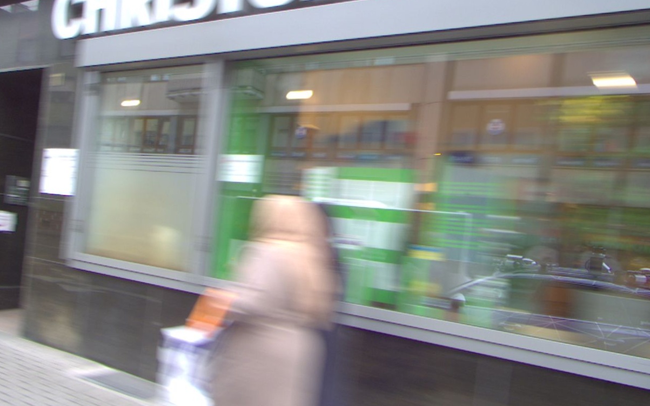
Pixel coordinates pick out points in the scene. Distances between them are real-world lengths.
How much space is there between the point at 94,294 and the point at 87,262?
32cm

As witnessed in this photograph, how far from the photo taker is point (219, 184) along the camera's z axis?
4379 mm

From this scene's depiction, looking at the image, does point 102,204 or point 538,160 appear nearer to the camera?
point 538,160

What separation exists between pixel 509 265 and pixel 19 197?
612 centimetres

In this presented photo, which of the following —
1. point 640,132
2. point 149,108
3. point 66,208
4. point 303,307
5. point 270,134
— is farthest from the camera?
point 149,108

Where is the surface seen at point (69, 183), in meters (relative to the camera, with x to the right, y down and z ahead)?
(-2.56, -0.18, 5.33)

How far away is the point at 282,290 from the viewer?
91.6 inches

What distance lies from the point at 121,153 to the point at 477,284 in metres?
3.82

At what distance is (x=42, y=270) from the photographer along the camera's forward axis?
5.42m

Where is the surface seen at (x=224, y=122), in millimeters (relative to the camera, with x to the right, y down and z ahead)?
(-814, -617, 4357)

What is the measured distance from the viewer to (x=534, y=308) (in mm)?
3709

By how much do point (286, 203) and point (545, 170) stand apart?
2843 mm

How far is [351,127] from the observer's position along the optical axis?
454 centimetres

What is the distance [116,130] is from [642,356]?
5717mm

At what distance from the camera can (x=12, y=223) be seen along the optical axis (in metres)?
6.69

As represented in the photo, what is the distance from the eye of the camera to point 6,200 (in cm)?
654

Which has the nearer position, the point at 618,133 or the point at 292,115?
the point at 618,133

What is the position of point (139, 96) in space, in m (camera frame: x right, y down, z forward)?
(-1.97, -1.08, 5.73)

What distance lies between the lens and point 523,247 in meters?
3.53

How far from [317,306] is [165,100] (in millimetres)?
4998

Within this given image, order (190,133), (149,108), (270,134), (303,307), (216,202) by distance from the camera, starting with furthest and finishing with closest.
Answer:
(190,133) → (149,108) → (270,134) → (216,202) → (303,307)

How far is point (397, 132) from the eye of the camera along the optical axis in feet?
14.4

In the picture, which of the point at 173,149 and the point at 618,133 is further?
the point at 173,149
